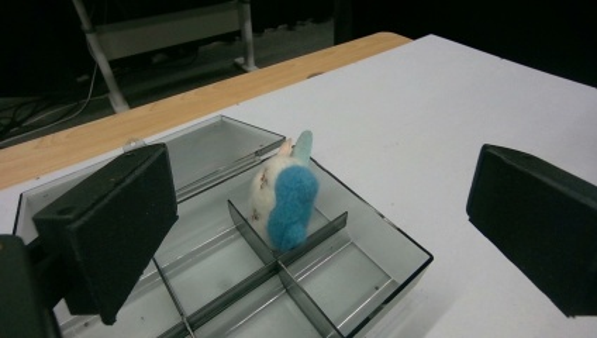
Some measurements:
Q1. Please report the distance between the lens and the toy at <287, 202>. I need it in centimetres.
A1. about 19.0 centimetres

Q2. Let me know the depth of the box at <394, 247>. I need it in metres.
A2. about 0.185 metres

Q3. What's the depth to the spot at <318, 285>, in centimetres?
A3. about 19.8 centimetres

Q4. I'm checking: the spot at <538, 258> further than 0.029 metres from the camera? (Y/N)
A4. Y

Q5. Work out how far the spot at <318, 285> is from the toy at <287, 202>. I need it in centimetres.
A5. about 5.9 centimetres

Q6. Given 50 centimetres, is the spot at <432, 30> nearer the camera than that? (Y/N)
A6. N

